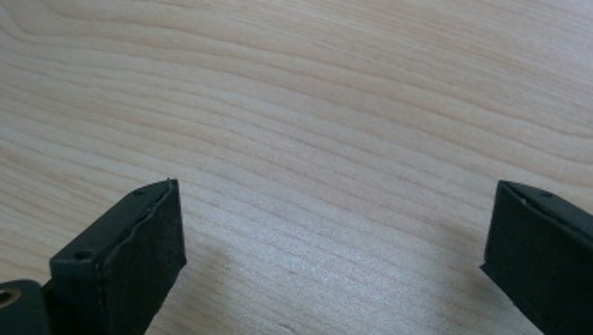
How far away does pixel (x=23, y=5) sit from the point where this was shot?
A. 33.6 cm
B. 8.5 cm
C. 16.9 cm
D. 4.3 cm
C
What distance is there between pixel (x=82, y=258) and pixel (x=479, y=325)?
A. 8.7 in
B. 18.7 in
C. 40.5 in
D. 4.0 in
D
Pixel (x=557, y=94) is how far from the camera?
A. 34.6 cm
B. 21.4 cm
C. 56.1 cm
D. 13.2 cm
D
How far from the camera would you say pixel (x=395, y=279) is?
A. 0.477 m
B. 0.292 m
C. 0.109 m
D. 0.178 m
C
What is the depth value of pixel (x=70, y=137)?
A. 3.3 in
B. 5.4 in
B
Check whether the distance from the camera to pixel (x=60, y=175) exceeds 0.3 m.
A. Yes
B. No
B
